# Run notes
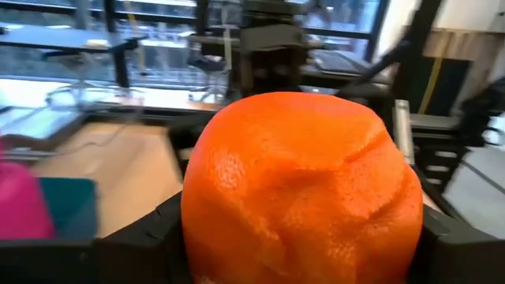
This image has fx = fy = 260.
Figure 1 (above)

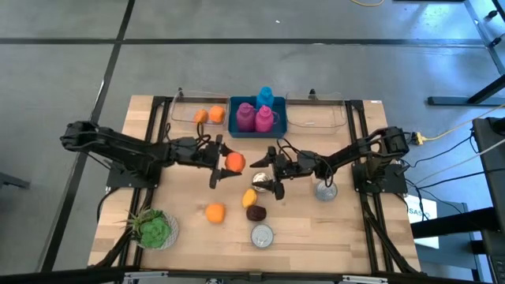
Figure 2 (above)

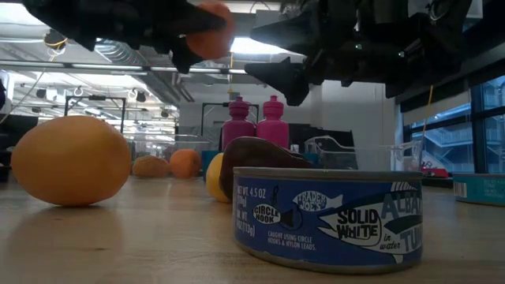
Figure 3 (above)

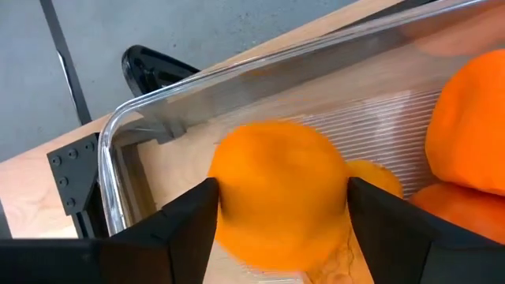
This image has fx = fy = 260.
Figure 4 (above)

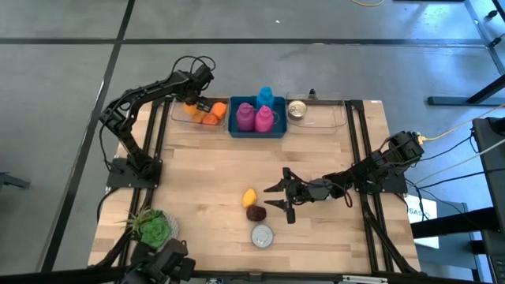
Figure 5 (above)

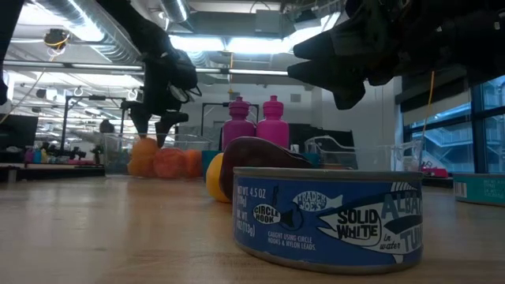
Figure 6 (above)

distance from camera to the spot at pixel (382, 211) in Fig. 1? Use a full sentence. The spot at pixel (382, 211) in Fig. 1 has a depth from the camera of 6.1 centimetres.
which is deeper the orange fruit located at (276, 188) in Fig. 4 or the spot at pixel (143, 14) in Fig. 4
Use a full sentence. Of the two, the orange fruit located at (276, 188) in Fig. 4 and the spot at pixel (143, 14) in Fig. 4, the farther is the spot at pixel (143, 14) in Fig. 4.
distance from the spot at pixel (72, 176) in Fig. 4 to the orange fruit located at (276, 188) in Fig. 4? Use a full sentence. The spot at pixel (72, 176) in Fig. 4 and the orange fruit located at (276, 188) in Fig. 4 sit about 24.9 centimetres from each other.
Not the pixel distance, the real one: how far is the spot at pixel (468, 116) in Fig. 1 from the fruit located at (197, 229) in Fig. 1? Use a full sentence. The real-world distance between the spot at pixel (468, 116) in Fig. 1 and the fruit located at (197, 229) in Fig. 1 is approximately 84.9 centimetres.
